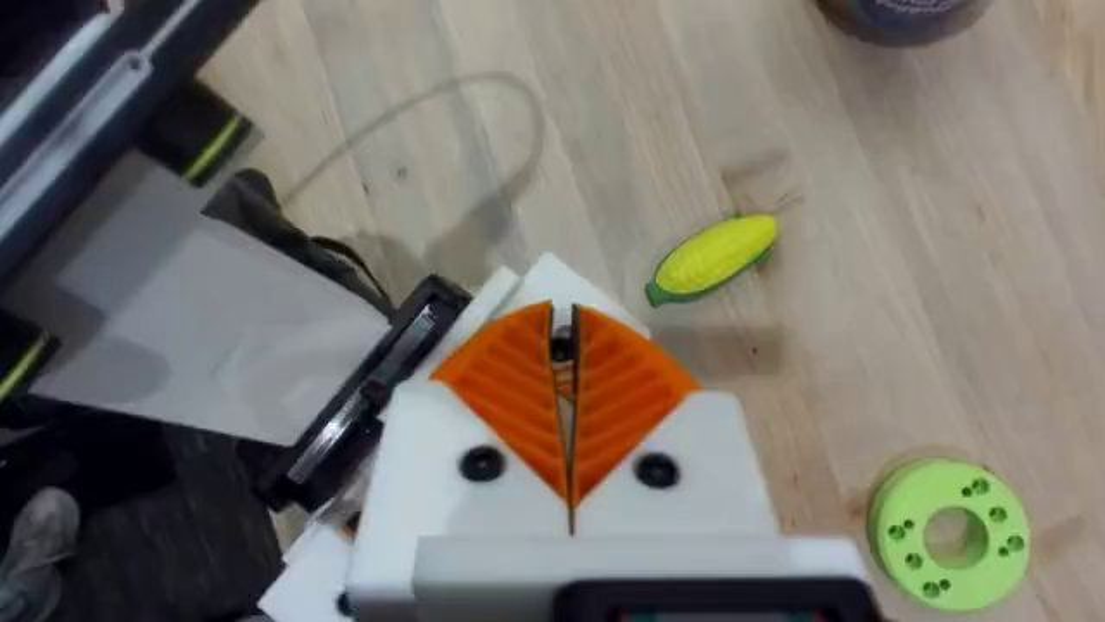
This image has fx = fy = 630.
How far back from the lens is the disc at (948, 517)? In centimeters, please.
~39.8 cm.
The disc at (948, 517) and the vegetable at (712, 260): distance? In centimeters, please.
~22.3 cm.
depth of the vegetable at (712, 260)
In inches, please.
~15.2 in.
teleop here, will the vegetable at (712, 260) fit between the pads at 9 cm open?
Yep.
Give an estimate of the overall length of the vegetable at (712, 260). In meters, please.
~0.095 m.
